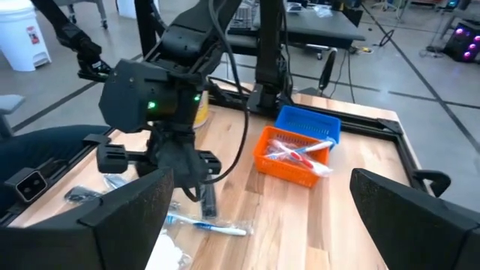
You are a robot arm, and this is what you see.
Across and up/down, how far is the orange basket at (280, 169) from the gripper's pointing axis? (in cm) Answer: Move 7.4 centimeters right and 19.0 centimeters down.
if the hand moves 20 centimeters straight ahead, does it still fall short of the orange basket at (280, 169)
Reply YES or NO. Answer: YES
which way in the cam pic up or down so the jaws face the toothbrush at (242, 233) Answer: Go down to aim at the toothbrush at (242, 233).
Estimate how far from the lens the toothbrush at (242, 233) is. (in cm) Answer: About 42.7 centimeters from the camera.
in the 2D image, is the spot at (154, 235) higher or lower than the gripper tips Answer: In the 2D image, the spot at (154, 235) appears lower than the gripper tips.
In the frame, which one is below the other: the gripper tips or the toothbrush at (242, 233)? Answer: In the frame, the toothbrush at (242, 233) is below the gripper tips.
